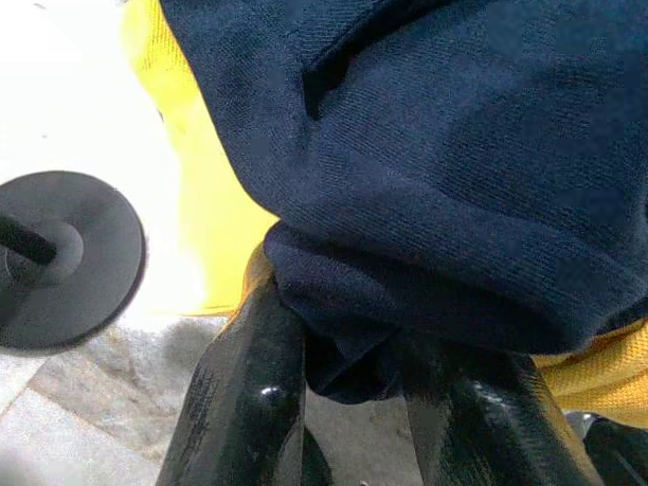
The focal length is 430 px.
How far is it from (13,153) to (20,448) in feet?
1.523

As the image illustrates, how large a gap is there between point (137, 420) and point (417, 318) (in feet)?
2.176

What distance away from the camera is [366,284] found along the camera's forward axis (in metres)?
0.062

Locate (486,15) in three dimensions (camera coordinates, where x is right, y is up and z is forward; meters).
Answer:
(0.024, 0.034, 0.063)

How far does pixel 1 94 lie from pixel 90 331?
46.1 centimetres

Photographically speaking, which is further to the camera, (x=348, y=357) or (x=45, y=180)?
(x=45, y=180)

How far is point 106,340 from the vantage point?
2.085 ft

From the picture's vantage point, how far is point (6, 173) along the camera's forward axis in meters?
0.699

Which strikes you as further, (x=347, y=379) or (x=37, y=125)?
(x=37, y=125)

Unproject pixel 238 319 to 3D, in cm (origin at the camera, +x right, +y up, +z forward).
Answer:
(-1.4, -1.2, 6.8)

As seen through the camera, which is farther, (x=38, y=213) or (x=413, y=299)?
(x=38, y=213)

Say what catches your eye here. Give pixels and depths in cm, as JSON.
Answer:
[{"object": "floor", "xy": [54, 82], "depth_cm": 75.3}]

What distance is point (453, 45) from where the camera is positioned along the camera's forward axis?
64 mm

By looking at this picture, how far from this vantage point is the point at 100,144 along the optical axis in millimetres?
728

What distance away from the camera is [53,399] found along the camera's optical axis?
0.605 m

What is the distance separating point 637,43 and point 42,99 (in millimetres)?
901

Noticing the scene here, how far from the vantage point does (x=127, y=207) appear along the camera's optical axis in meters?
0.689

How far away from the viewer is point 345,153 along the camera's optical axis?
0.213ft
